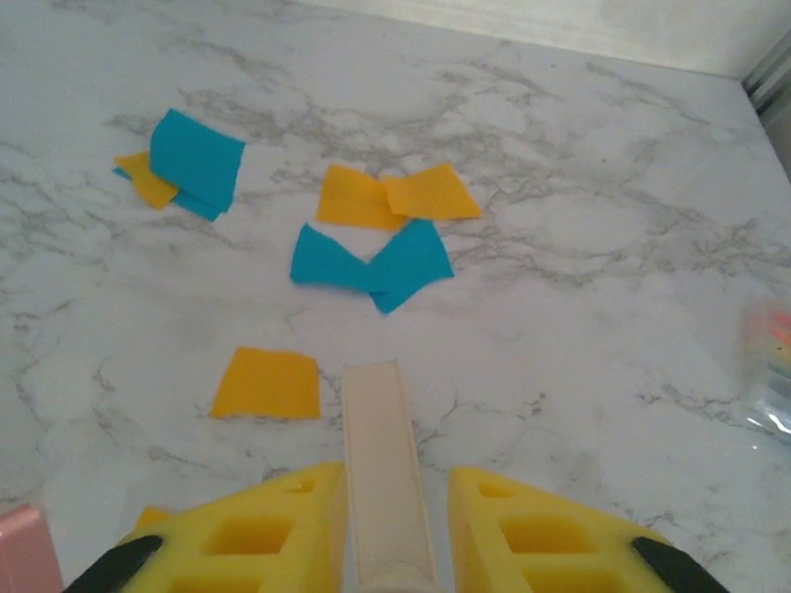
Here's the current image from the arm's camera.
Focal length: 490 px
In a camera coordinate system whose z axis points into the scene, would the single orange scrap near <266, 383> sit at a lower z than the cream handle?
No

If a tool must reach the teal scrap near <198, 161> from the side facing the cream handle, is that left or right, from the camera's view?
Right

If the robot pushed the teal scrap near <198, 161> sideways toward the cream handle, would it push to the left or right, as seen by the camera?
Right

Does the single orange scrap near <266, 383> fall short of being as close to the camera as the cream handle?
Yes

